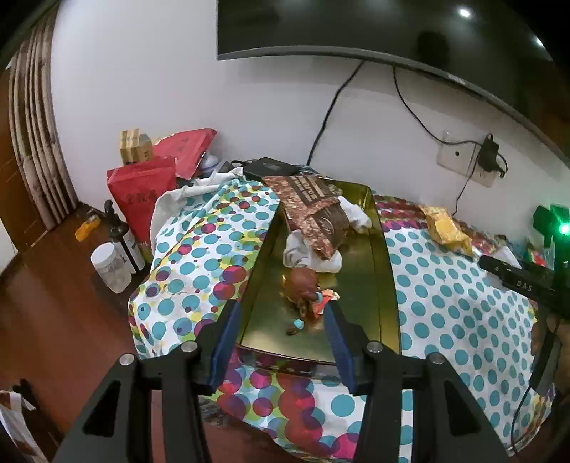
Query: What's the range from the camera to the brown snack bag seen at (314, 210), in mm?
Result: 247 mm from the camera.
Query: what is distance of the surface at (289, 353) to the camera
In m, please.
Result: That's 0.211 m.
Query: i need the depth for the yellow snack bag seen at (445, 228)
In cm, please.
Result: Approximately 31.5 cm.
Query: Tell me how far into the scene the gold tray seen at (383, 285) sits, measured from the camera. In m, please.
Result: Around 0.247 m.
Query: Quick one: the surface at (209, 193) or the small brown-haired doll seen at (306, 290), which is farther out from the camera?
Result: The surface at (209, 193) lies farther out.
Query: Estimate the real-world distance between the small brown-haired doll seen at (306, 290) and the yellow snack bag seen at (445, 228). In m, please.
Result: Close to 0.298 m.
